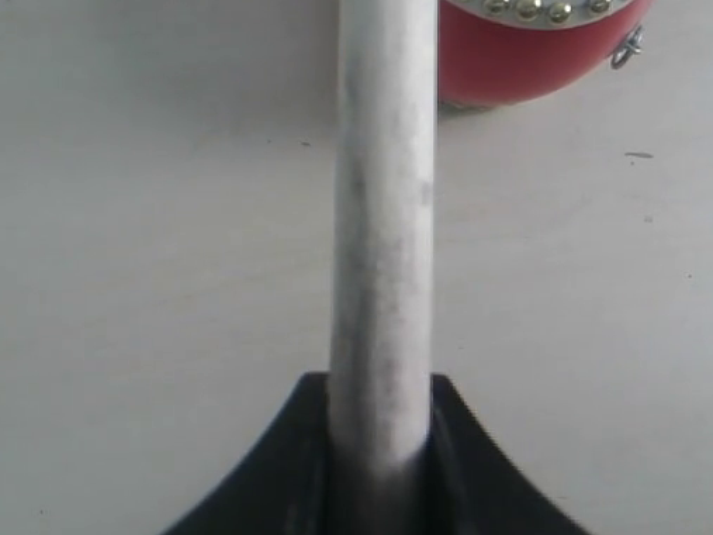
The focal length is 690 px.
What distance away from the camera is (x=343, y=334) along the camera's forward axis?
9.2 cm

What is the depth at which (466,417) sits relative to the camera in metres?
0.100

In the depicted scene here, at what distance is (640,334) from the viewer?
1.084 ft

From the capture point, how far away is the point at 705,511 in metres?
0.323

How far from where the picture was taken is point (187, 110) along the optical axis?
32.4cm

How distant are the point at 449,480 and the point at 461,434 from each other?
0.039ft

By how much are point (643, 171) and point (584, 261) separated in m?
0.056

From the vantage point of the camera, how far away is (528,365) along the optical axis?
0.324 meters

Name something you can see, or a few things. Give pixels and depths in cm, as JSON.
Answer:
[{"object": "drum", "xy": [532, 38], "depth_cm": 25.1}]

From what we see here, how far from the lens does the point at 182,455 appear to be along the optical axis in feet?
1.002

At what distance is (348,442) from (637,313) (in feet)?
0.905

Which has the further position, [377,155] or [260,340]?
[260,340]

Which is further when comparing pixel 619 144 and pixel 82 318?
pixel 619 144

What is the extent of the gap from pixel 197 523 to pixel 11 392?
0.867ft

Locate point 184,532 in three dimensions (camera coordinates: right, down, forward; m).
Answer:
(-0.017, 0.027, 0.072)

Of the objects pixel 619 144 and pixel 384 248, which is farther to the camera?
pixel 619 144

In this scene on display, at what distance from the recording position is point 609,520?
1.045 ft

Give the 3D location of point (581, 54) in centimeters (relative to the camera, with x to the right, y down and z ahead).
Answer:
(8.7, -8.3, 26.4)
